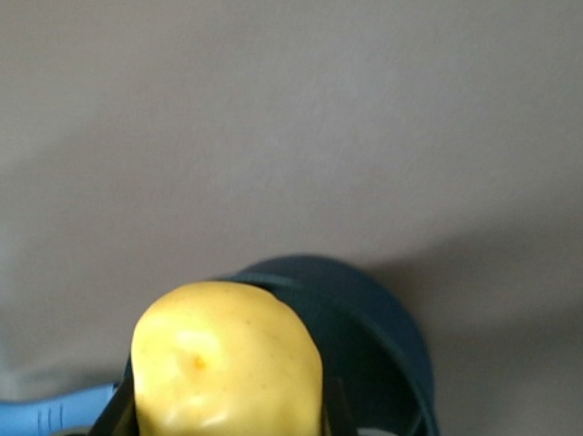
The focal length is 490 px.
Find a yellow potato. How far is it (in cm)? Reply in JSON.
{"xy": [223, 358], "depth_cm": 12.9}
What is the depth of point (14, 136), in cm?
38.0
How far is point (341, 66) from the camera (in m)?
0.288
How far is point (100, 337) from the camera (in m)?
0.375
